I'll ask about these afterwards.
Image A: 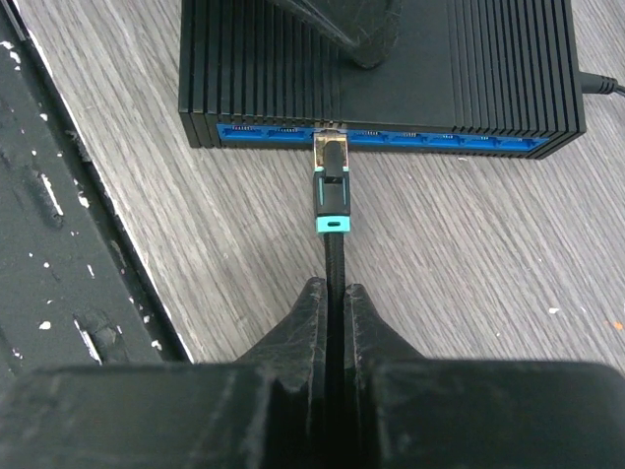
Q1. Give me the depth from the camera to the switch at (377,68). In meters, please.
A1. approx. 0.140 m

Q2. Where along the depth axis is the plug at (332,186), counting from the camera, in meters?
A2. approx. 0.140 m

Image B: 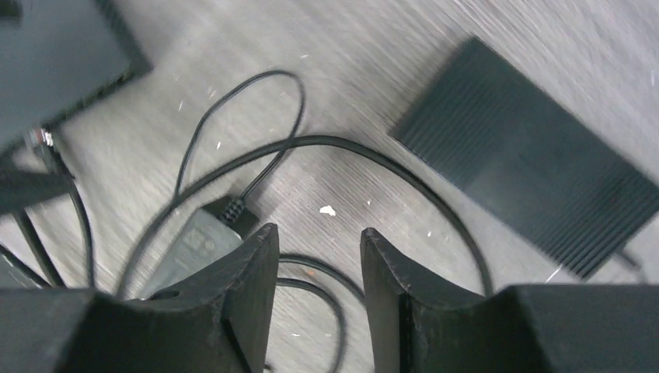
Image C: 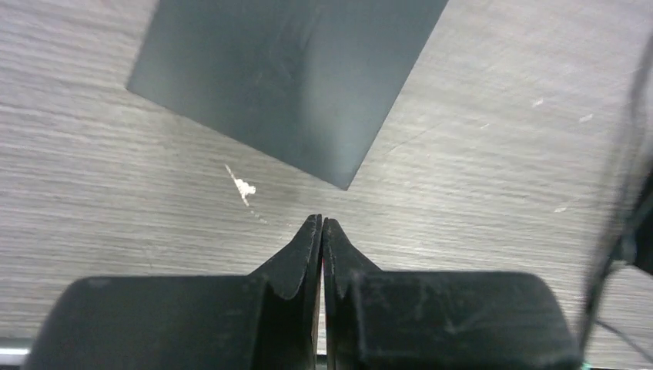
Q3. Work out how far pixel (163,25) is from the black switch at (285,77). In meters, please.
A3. approx. 0.058 m

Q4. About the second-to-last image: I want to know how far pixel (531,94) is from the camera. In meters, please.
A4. approx. 0.171 m

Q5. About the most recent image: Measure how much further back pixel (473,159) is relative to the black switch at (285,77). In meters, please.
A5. approx. 0.030 m

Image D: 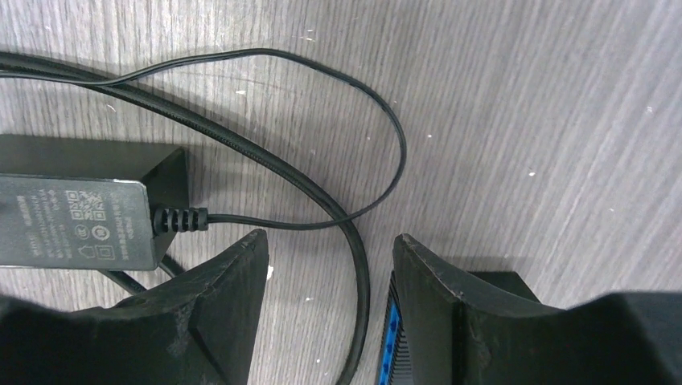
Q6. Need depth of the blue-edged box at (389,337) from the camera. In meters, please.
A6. approx. 0.175 m

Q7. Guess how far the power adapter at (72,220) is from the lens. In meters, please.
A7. approx. 0.104 m

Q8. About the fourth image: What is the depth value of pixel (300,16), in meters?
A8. approx. 0.123 m

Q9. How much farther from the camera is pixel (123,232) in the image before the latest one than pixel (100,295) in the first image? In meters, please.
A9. 0.023 m

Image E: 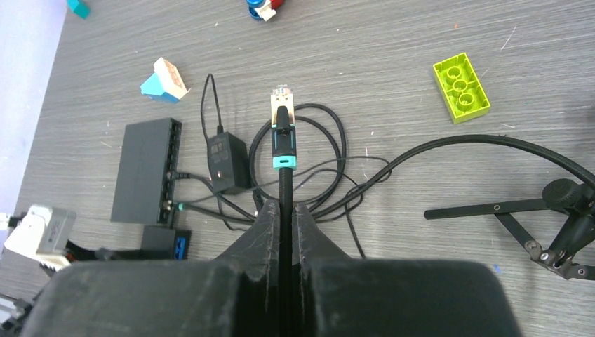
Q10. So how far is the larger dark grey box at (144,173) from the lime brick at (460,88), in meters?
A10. approx. 0.432 m

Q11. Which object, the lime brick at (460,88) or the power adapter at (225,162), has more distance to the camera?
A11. the power adapter

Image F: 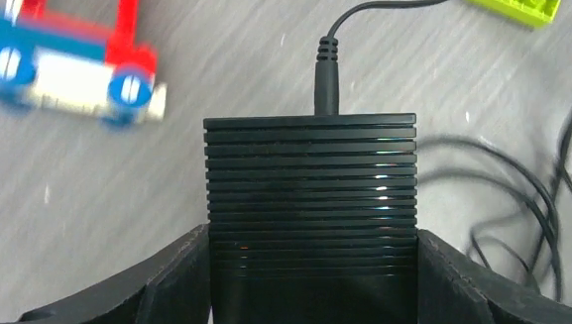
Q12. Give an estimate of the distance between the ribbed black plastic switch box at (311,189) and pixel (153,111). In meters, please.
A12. approx. 0.208 m

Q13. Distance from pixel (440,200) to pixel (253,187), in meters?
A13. approx. 0.222 m

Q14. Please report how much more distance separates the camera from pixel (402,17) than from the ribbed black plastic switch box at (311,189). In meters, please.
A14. approx. 0.192 m

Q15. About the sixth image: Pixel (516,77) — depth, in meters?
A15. approx. 0.312 m

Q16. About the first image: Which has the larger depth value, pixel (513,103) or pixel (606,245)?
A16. pixel (606,245)

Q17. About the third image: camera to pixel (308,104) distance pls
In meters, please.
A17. approx. 0.167 m

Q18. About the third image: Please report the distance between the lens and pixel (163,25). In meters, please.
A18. approx. 0.147 m

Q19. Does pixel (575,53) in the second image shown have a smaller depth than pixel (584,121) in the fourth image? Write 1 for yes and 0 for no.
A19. 0

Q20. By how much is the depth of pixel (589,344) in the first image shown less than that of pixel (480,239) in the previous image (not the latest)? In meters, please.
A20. 0.126 m

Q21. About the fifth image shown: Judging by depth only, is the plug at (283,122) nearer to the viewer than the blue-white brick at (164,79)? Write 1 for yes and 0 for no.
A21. 1

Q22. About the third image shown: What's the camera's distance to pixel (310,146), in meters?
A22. approx. 0.173 m

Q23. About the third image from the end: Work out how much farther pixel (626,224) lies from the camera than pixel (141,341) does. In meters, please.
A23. approx. 0.120 m

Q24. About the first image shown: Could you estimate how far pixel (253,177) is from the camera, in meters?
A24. approx. 0.157 m

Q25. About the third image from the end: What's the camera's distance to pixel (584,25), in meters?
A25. approx. 0.132 m

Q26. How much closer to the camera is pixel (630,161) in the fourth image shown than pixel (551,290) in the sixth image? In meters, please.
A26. 0.146 m

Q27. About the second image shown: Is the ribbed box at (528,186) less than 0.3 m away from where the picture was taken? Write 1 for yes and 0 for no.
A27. 1

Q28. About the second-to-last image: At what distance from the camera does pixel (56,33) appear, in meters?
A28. approx. 0.762 m

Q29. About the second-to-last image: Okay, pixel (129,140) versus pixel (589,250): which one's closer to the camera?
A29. pixel (589,250)

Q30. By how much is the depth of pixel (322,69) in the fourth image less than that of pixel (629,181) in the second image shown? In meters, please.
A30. 0.046 m

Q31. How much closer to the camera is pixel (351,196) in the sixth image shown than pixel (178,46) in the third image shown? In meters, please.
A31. 0.023 m

